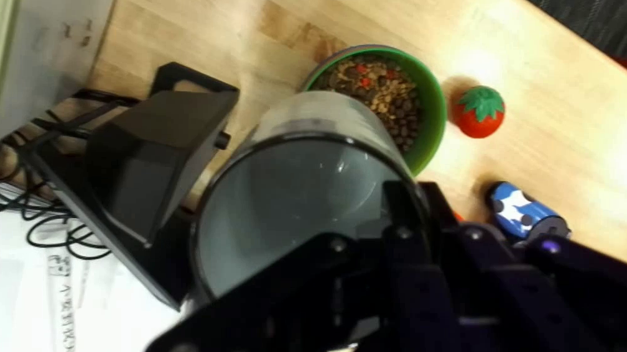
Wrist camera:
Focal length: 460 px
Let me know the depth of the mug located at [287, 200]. 19.8 cm
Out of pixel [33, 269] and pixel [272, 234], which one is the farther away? pixel [33, 269]
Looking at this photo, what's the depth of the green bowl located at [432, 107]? 35.8 cm
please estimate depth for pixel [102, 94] 37.3 cm
